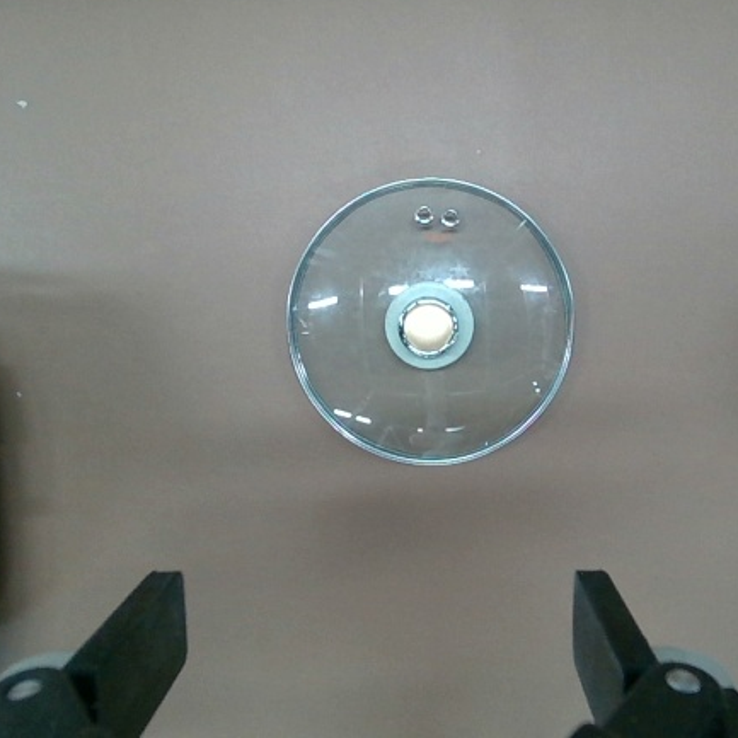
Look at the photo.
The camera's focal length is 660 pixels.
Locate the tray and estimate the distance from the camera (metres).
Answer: I'd need a view that shows the tray, and this one doesn't.
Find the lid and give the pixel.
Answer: (358, 321)
